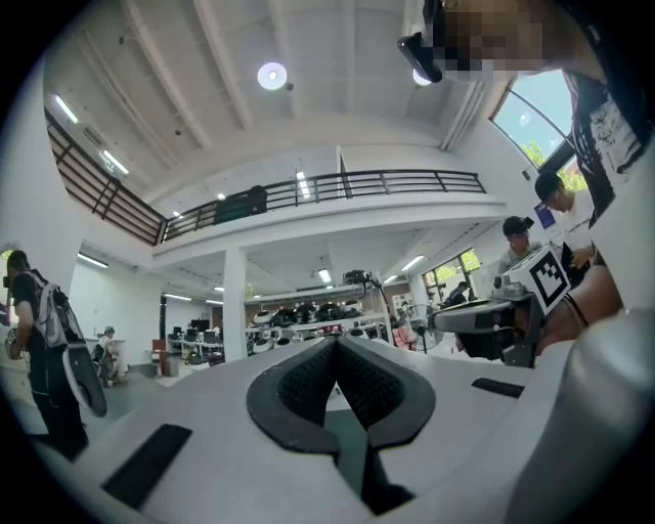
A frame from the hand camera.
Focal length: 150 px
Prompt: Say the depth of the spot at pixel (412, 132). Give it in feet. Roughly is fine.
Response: The distance between the lens and the spot at pixel (412, 132) is 11 ft.

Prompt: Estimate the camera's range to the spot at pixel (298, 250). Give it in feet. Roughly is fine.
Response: The spot at pixel (298, 250) has a depth from the camera of 11 ft.

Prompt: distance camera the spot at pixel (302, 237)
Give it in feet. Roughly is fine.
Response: The picture puts the spot at pixel (302, 237) at a depth of 7 ft.

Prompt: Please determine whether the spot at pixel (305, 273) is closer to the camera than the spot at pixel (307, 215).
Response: No

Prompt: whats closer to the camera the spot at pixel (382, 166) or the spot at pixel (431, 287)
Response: Between the spot at pixel (382, 166) and the spot at pixel (431, 287), the lens is nearest to the spot at pixel (382, 166).

